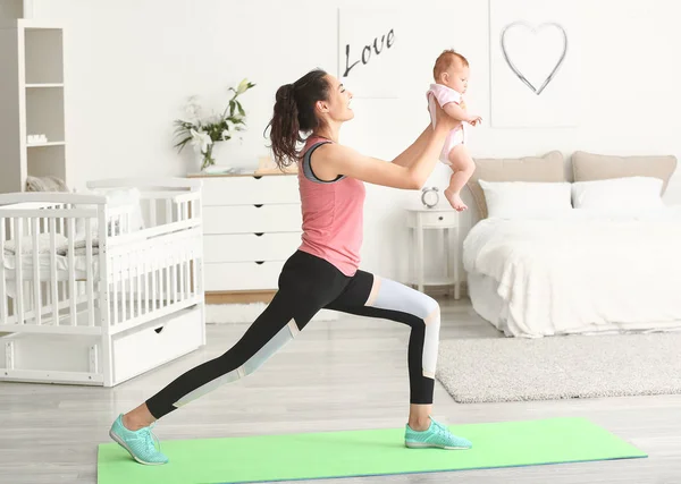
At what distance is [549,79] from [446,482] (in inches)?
161

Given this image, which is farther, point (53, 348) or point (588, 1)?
point (588, 1)

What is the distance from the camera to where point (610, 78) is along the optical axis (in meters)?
6.51

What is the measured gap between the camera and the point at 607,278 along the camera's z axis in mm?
4953

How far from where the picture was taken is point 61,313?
5.42m

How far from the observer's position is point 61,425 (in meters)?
3.58

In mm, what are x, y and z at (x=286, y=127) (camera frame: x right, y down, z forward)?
(-153, -325, 2885)

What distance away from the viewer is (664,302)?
5004mm

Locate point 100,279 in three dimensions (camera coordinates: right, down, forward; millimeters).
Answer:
(-979, 153, 4152)

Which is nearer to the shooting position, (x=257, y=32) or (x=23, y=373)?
(x=23, y=373)

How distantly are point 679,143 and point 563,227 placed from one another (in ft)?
5.52

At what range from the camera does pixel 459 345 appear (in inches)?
189

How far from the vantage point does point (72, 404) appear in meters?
3.89

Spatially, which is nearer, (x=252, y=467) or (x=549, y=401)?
(x=252, y=467)

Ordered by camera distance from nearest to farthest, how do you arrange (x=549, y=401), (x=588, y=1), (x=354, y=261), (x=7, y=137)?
(x=354, y=261)
(x=549, y=401)
(x=7, y=137)
(x=588, y=1)

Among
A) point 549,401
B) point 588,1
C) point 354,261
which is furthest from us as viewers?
point 588,1

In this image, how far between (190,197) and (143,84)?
56.6 inches

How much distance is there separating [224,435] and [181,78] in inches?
128

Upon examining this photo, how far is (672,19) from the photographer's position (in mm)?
6492

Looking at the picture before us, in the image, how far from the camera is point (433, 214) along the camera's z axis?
618 cm

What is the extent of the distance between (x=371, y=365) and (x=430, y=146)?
74.3 inches

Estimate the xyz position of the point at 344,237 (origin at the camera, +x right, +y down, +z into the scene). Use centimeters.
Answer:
(1, -1, 293)

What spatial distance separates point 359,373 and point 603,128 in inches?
118
